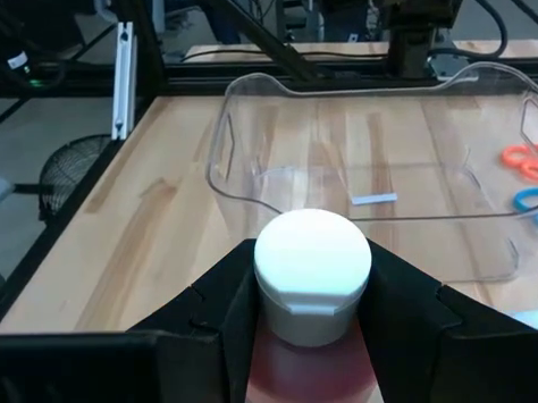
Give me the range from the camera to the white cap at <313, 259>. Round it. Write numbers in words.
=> four inches
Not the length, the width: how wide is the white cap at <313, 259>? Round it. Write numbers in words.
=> one inch
